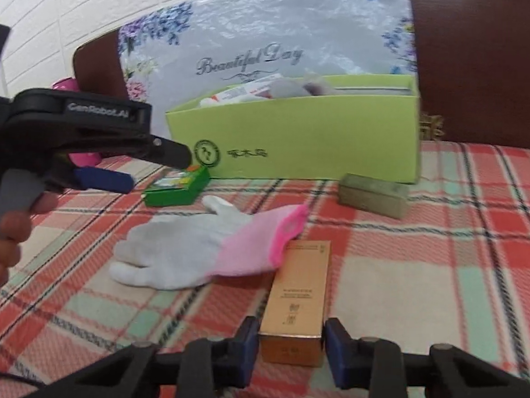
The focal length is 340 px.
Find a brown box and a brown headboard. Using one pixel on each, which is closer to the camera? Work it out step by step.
Brown box: at (290, 330), depth ≈ 13.5 cm
Brown headboard: at (485, 54), depth ≈ 33.9 cm
Compare the depths: 13.5 < 33.9
Closer to the camera: brown box
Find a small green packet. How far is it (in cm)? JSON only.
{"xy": [177, 186], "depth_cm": 33.8}
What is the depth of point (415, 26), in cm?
35.2
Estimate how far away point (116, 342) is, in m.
0.188
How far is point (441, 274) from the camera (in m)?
0.210
